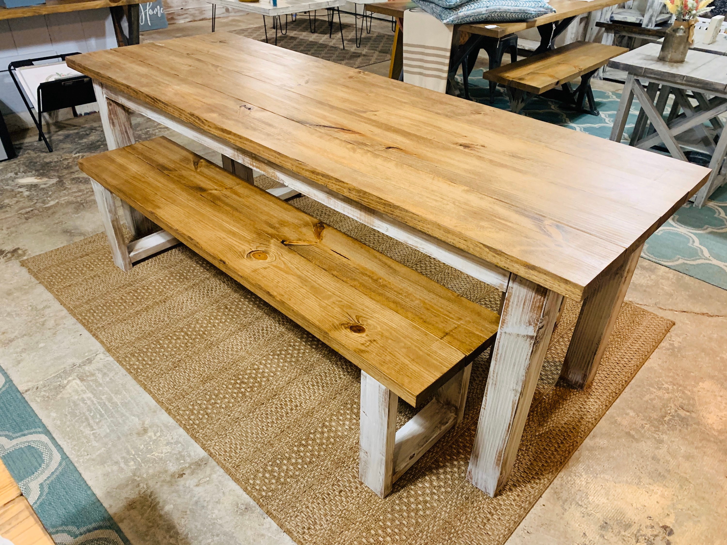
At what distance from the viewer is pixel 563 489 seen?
60.2 inches

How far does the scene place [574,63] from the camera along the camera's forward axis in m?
3.68

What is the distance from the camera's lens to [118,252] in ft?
7.59

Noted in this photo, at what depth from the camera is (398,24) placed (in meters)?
3.61

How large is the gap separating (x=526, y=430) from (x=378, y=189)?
94 cm

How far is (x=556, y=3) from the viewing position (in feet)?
12.6

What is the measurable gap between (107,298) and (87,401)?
1.83 ft

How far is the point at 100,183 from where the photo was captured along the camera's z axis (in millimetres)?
2059

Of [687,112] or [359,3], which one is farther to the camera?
[359,3]

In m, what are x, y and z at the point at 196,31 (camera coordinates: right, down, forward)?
(-2.08, -3.02, 6.72)

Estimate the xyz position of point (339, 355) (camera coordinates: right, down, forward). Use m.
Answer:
(-0.09, 0.30, 1.97)

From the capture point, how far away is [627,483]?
1548 millimetres

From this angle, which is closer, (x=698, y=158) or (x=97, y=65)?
(x=97, y=65)

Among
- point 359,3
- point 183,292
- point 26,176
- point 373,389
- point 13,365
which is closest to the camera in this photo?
point 373,389

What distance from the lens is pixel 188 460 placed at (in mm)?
1591

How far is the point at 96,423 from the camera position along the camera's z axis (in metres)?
1.70

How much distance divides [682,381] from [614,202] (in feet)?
3.31

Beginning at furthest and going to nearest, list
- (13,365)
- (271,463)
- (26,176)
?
(26,176)
(13,365)
(271,463)

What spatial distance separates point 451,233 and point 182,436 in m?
1.09

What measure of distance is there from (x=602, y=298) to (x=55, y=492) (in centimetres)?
166

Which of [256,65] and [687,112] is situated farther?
[687,112]

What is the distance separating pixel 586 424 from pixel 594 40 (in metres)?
4.55

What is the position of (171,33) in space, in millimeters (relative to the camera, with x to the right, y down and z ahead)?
(-2334, -2906, 6547)
